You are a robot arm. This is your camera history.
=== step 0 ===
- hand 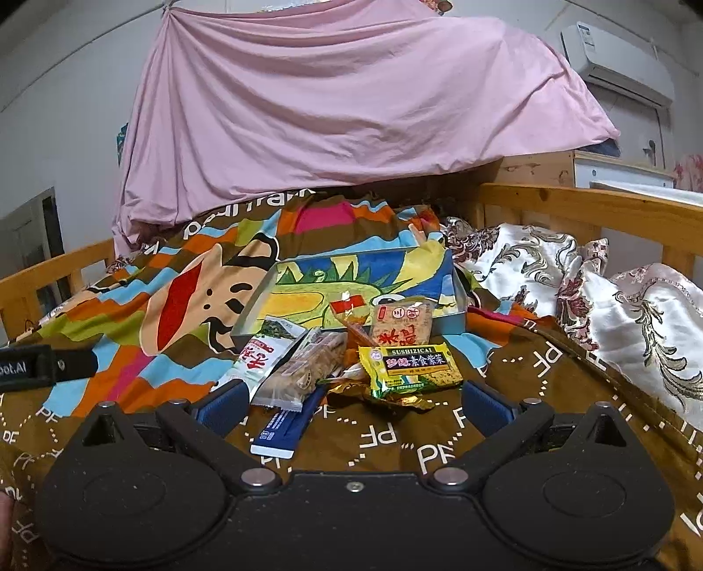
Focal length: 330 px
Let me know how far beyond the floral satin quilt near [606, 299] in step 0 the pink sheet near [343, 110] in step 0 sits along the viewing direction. 492 mm
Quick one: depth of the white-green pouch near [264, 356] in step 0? 363 mm
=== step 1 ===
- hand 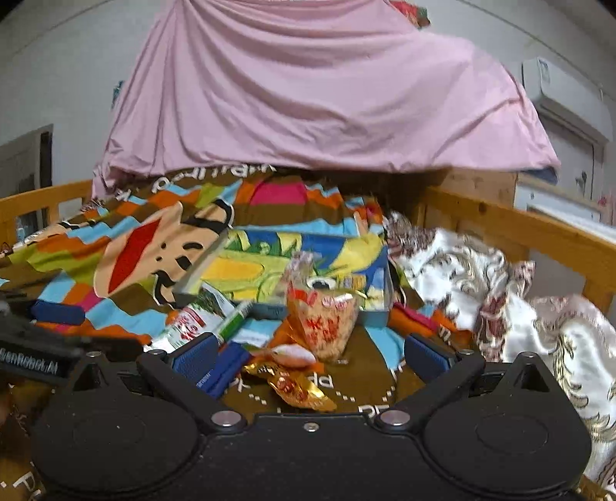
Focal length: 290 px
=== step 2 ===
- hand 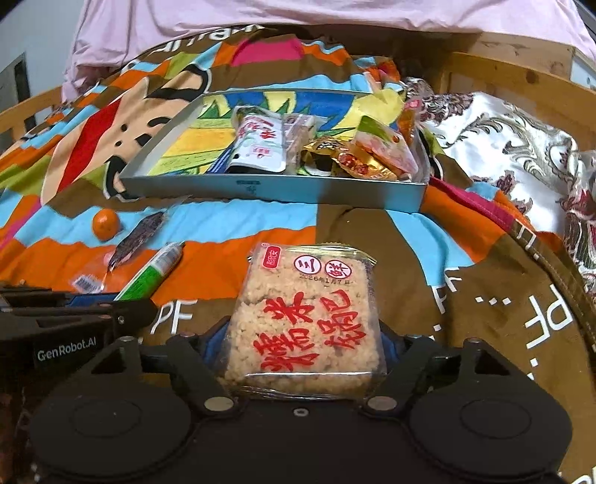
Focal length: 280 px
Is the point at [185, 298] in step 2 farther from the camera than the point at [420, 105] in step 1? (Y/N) N
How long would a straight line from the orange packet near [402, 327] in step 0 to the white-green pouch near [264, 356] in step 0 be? 167 mm
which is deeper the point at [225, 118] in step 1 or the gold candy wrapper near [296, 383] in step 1 the point at [225, 118] in step 1
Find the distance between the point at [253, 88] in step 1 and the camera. 785 mm
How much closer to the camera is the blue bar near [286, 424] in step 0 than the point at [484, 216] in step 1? 200 mm
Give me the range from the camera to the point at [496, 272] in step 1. 347 mm
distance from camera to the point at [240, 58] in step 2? 449 mm
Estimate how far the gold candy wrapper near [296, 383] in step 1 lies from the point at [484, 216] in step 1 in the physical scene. 474 mm
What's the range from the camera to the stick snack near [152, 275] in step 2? 181 mm
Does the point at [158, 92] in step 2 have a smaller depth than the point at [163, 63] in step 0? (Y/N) Y
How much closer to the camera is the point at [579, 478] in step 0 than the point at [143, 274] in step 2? 132 mm
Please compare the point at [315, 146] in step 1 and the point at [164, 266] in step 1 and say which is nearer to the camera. the point at [164, 266] in step 1
